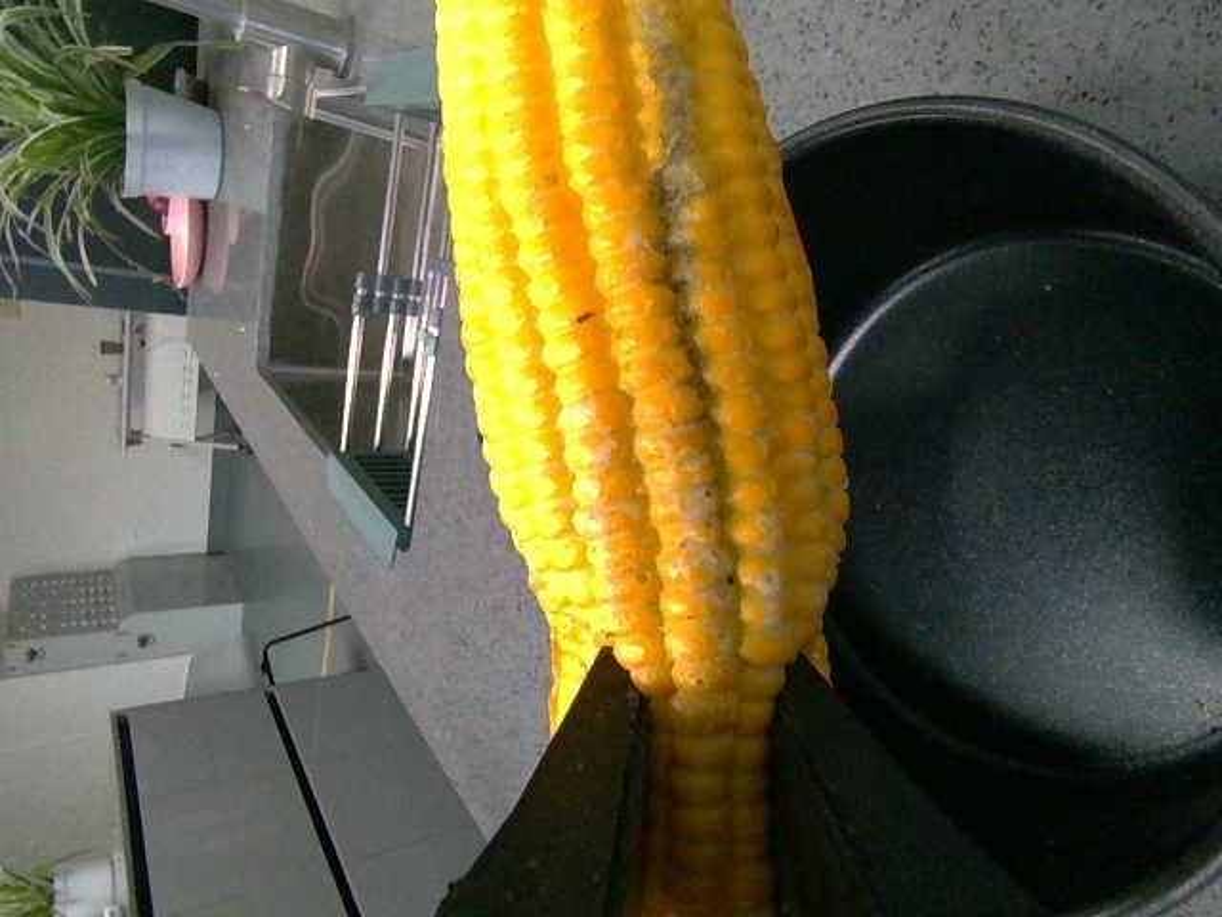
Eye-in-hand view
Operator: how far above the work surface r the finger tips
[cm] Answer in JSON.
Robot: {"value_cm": 15}
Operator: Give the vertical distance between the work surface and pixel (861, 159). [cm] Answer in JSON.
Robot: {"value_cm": 7}
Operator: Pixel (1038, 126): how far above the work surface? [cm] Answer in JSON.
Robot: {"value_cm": 8}
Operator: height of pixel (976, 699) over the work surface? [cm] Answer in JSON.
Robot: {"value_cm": 0}
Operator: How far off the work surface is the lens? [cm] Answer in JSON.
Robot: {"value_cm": 22}
